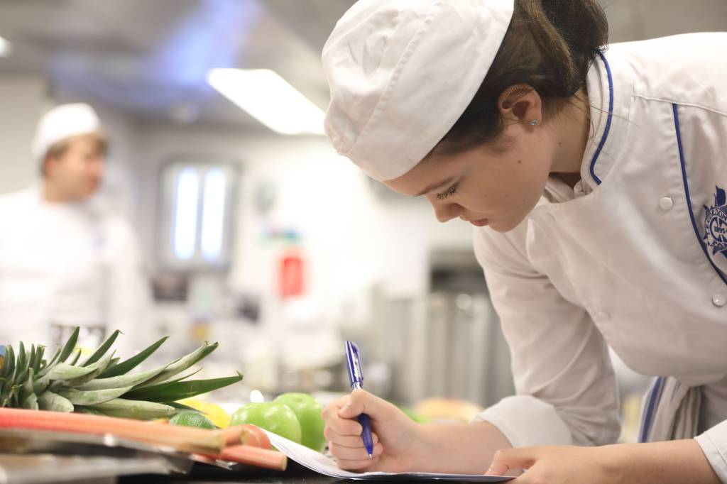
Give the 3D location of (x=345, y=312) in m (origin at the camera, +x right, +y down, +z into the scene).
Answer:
(-0.15, 0.59, 6.54)

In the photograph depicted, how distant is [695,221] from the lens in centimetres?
102

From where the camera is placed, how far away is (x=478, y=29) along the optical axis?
0.89 meters

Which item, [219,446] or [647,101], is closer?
[219,446]

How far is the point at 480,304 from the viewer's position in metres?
5.65

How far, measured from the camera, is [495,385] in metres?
5.87

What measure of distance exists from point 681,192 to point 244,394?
1.42 meters

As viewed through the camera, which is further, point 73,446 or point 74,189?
point 74,189

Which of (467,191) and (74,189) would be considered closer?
(467,191)

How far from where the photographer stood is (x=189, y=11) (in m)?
3.65

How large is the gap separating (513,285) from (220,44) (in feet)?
10.6

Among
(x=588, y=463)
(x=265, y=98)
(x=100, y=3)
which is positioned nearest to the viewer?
(x=588, y=463)

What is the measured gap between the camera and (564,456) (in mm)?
861

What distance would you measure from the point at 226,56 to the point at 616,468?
3857 mm

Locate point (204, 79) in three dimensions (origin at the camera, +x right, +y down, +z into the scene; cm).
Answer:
(-107, -109, 524)

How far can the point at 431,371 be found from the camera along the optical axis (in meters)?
5.71

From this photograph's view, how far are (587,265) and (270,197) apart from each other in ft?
18.8

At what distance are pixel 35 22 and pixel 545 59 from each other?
13.7 ft

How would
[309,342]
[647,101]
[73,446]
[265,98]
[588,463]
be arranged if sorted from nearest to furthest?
[73,446] < [588,463] < [647,101] < [265,98] < [309,342]

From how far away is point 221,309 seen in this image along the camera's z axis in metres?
6.69

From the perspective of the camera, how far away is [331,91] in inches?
36.6

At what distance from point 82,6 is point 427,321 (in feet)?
10.6

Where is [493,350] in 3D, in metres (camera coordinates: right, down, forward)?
(0.98, 0.82, 5.84)
